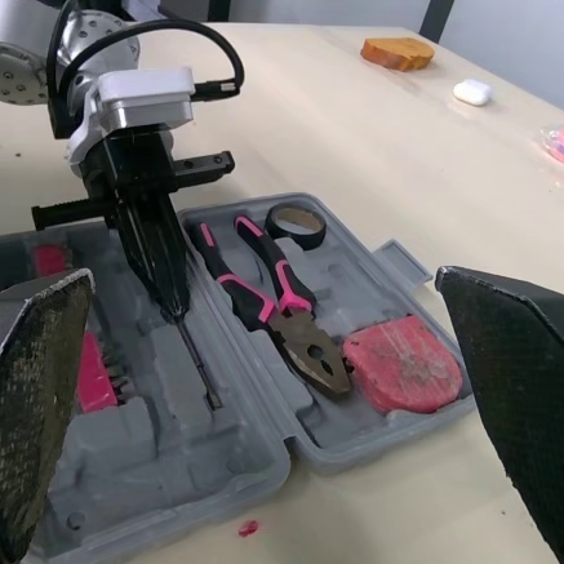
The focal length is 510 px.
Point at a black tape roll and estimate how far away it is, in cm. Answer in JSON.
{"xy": [292, 221], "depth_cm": 36.6}
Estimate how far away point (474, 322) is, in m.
0.089
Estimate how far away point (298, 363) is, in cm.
26.3
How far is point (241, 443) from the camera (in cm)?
23.2
